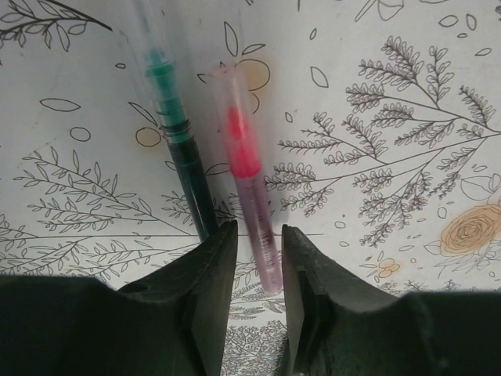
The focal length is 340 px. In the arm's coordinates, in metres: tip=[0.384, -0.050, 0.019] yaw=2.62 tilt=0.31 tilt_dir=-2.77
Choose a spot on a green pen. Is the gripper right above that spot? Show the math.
Green pen: at (143, 33)
Going straight down, the gripper lands at: (255, 228)
Error right in the picture: about -0.032 m
Error up in the picture: about 0.082 m
Picture right, in the arm's axes = (cos(yaw), sin(yaw)) = (cos(2.62), sin(2.62)) = (-0.867, 0.498)
Picture up, in the arm's axes = (-sin(yaw), cos(yaw)) = (-0.498, -0.867)
Move = error right * picture right + error up * picture up = -0.032 * (-0.867, 0.498) + 0.082 * (-0.498, -0.867) = (-0.013, -0.087) m
Goal = tip + move = (0.384, -0.050) + (-0.013, -0.087) = (0.371, -0.137) m
Length of the move = sqrt((-0.013)^2 + (-0.087)^2) = 0.088 m
Lined up (within 0.02 m)? 0.088 >= 0.02, so no
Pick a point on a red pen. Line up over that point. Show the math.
Red pen: at (228, 82)
Going straight down, the gripper lands at: (255, 228)
Error right in the picture: about -0.008 m
Error up in the picture: about 0.066 m
Picture right, in the arm's axes = (cos(yaw), sin(yaw)) = (cos(2.62), sin(2.62)) = (-0.867, 0.498)
Picture up, in the arm's axes = (-sin(yaw), cos(yaw)) = (-0.498, -0.867)
Move = error right * picture right + error up * picture up = -0.008 * (-0.867, 0.498) + 0.066 * (-0.498, -0.867) = (-0.026, -0.061) m
Goal = tip + move = (0.384, -0.050) + (-0.026, -0.061) = (0.358, -0.111) m
Length of the move = sqrt((-0.026)^2 + (-0.061)^2) = 0.066 m
Lined up before moving (within 0.02 m)? 0.066 >= 0.02, so no
